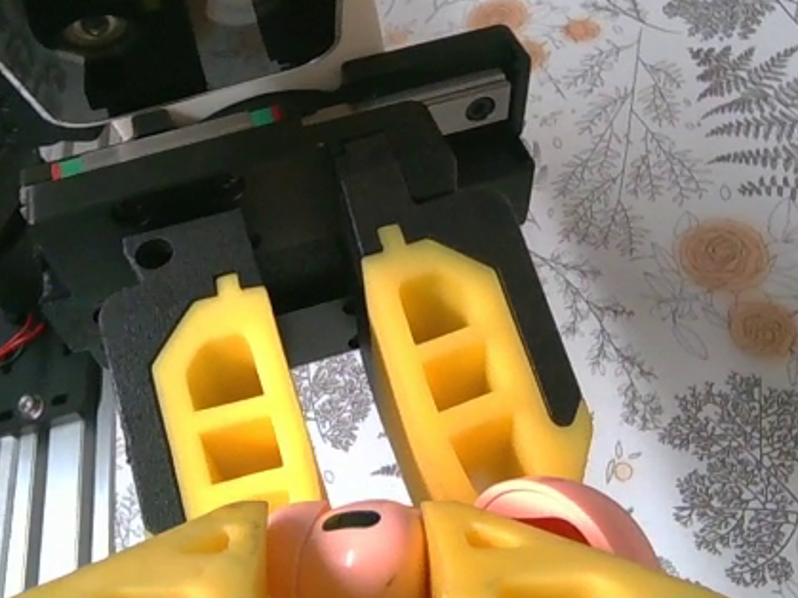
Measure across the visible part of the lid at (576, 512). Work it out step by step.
Actual span ~ 1.7 cm
Opposite edges: (497, 484), (644, 536)
Span in pixels = sqrt((644 - 497)**2 + (536 - 484)**2) = 156 px
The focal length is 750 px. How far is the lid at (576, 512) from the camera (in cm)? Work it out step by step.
Distance = focal length * actual span / span in pixels = 750 * 1.7 / 156 = 8.2 cm
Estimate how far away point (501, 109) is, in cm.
14.3
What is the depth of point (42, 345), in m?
0.433
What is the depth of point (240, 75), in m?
0.106
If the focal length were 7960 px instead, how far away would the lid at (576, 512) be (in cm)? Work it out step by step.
Distance = focal length * actual span / span in pixels = 7960 * 1.7 / 156 = 86.7 cm
